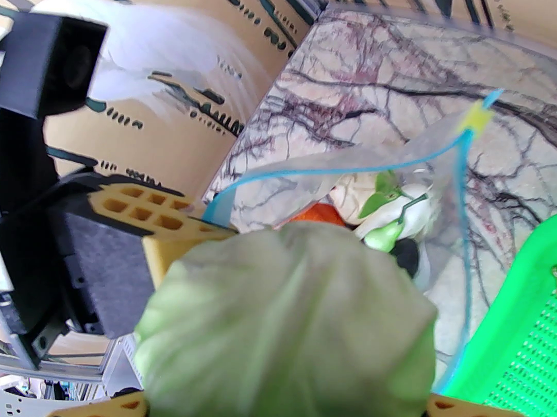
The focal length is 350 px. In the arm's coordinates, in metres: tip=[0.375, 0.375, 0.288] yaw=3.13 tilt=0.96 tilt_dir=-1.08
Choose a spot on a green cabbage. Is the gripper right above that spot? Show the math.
Green cabbage: at (285, 320)
Spot straight below the gripper: (297, 388)
Gap right in the image ≈ 0.013 m (measured parallel to the ground, though from here the point appears left of the landing spot)
Gap up in the image ≈ 0.019 m
Image right, in the arm's axes = (cos(yaw), sin(yaw)) = (cos(3.13), sin(3.13)) = (-1.000, 0.012)
Image up, in the arm's axes = (-sin(yaw), cos(yaw)) = (-0.012, -1.000)
Move = gap right * image right + gap up * image up = 0.013 * (-1.000, 0.012) + 0.019 * (-0.012, -1.000) = (-0.013, -0.019) m
New position = tip + move = (0.375, 0.375) + (-0.013, -0.019) = (0.362, 0.356) m
Distance to move = sqrt((-0.013)^2 + (-0.019)^2) = 0.023 m
Lined up (within 0.02 m)? 0.023 >= 0.02, so no
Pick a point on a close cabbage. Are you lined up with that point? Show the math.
Close cabbage: at (285, 351)
Spot straight below the gripper: (297, 388)
Gap right in the image ≈ 0.014 m (measured parallel to the ground, though from here the point appears left of the landing spot)
Gap up in the image ≈ 0.012 m
Image right, in the arm's axes = (cos(yaw), sin(yaw)) = (cos(3.13), sin(3.13)) = (-1.000, 0.012)
Image up, in the arm's axes = (-sin(yaw), cos(yaw)) = (-0.012, -1.000)
Move = gap right * image right + gap up * image up = 0.014 * (-1.000, 0.012) + 0.012 * (-0.012, -1.000) = (-0.014, -0.012) m
New position = tip + move = (0.375, 0.375) + (-0.014, -0.012) = (0.361, 0.363) m
Distance to move = sqrt((-0.014)^2 + (-0.012)^2) = 0.018 m
Lined up (within 0.02 m)? 0.018 < 0.02, so yes
